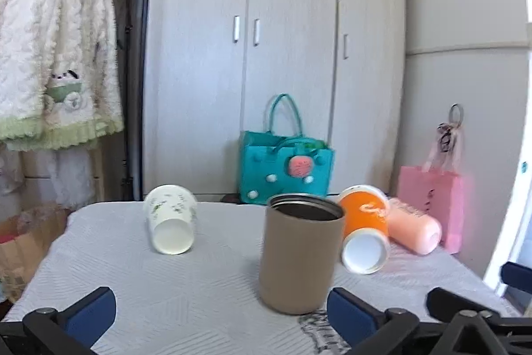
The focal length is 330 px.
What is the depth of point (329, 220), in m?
0.274
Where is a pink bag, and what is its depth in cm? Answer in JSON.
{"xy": [431, 188], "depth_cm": 98.3}
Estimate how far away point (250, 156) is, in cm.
99.7
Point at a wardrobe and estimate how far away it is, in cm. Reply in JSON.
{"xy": [249, 22], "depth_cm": 101.5}
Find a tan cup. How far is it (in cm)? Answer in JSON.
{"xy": [303, 226], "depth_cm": 27.5}
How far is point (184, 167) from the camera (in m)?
1.172
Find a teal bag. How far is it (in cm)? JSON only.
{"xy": [276, 164], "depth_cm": 100.4}
